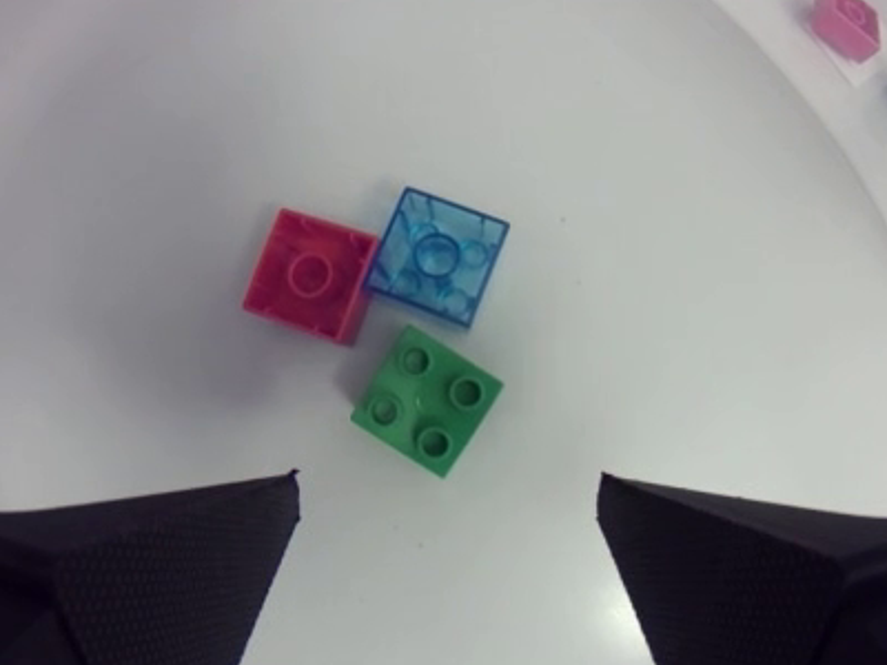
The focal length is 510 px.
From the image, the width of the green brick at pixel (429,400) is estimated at 0.031 metres.
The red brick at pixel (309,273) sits 0.139 metres from the camera.
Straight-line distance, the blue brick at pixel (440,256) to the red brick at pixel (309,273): 0.038 metres.
